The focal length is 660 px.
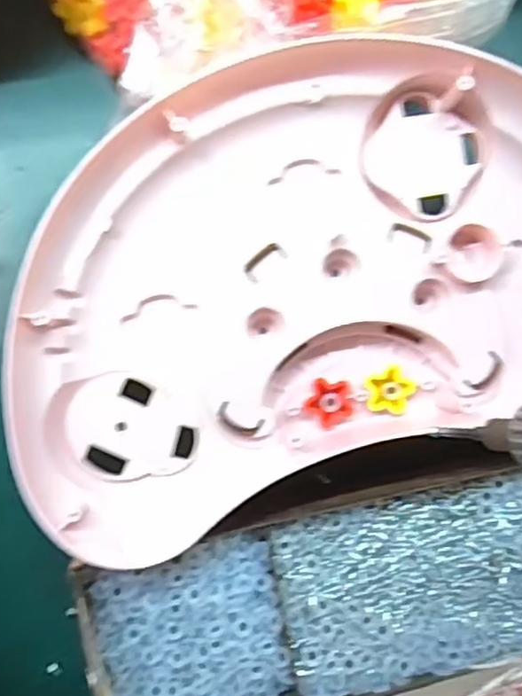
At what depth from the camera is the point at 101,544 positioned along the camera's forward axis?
1.046 feet

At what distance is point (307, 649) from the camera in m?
0.33

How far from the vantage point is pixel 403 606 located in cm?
34.4

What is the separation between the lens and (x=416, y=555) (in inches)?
13.75

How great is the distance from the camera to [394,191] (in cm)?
35.3

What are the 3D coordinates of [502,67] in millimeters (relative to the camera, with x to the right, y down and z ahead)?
(120, -139, 330)

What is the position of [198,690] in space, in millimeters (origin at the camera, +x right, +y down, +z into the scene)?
(-33, 181, 347)

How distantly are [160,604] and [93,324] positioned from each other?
147mm

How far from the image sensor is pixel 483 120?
1.149 feet

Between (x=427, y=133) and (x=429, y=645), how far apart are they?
271 millimetres

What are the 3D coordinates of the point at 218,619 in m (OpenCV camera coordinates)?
(-0.021, 0.137, 0.332)

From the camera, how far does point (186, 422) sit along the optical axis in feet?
1.11

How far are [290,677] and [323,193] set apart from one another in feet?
0.82

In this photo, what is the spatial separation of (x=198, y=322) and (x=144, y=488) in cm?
8.9

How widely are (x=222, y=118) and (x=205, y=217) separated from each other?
0.05 metres

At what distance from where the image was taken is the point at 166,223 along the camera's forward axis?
1.111 ft

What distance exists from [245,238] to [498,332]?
0.476ft

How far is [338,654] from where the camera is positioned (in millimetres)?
335
